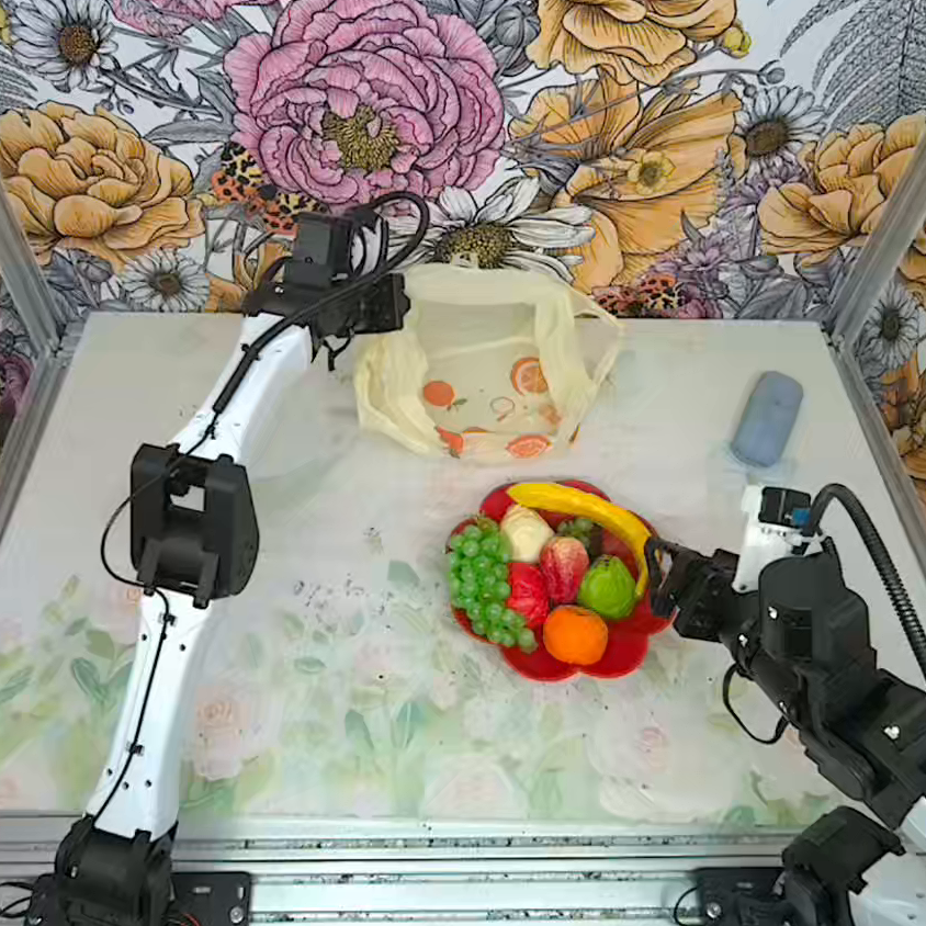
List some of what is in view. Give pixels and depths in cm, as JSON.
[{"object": "red fake cabbage", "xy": [528, 595], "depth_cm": 89.4}, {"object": "orange fake tangerine", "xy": [573, 633], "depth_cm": 87.1}, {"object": "green fake grapes", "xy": [478, 556], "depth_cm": 88.9}, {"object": "grey fabric glasses case", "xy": [764, 429], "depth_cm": 111.1}]
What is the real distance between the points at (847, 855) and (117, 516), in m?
0.63
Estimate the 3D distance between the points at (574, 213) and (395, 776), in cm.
73.4
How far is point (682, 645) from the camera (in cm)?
91.8
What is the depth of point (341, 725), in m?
0.87
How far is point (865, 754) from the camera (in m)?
0.55
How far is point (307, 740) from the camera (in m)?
0.86
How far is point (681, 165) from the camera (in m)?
1.07
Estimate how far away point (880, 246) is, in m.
1.14
